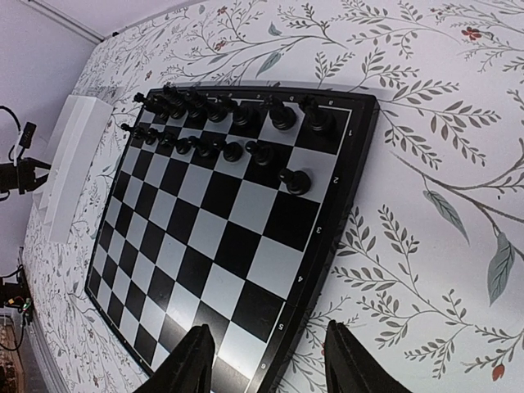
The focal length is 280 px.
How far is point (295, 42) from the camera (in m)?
0.231
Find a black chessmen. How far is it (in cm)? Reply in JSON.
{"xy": [297, 182], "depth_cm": 16.9}
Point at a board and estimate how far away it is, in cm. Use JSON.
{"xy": [206, 241], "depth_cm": 20.7}
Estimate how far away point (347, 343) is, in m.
0.075
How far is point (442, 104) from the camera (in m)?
0.151
